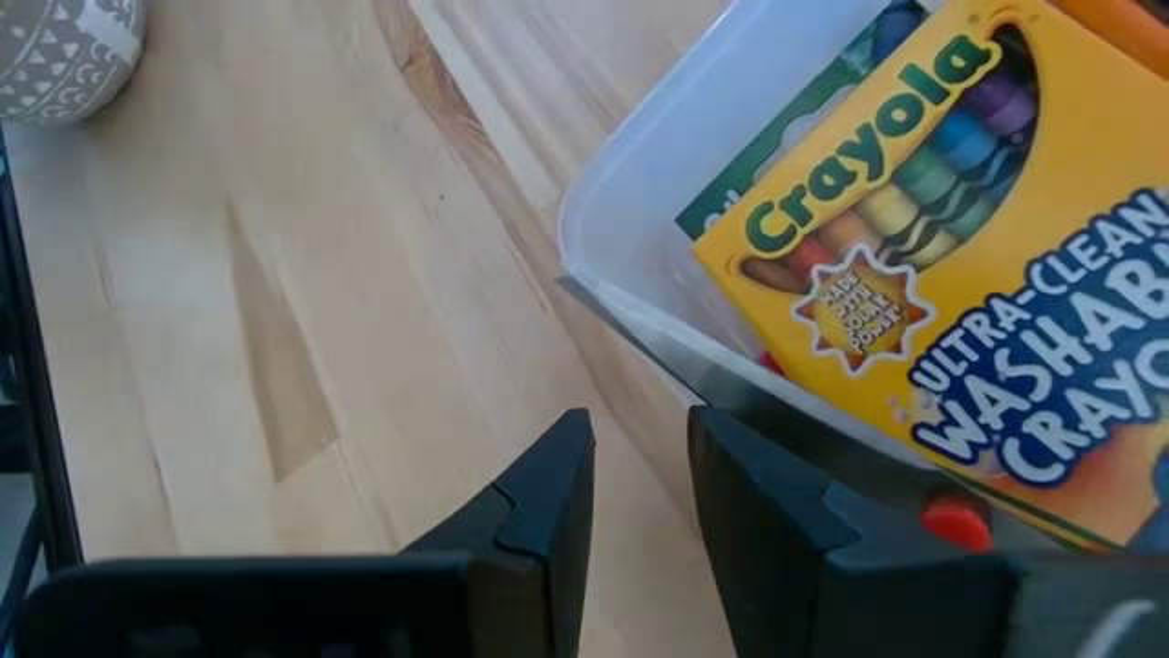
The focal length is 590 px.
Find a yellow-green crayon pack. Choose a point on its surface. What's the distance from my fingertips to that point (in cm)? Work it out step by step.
Where the fingertips would meet: at (655, 433), depth ≈ 10.9 cm
Yellow-green crayon pack: at (936, 258), depth ≈ 9.0 cm
Ahead = object depth - fingertip depth = 9.0 - 10.9 = -1.9 cm
Right of the fingertips ≈ 4.1 cm
Down from the fingertips ≈ -3.0 cm
Distance = √(ahead² + right² + down²) = √((-1.9)² + 4.1² + (-3.0)²) = 5.4 cm
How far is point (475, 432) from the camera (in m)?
0.15
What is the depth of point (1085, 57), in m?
0.09
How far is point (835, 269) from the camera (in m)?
0.10
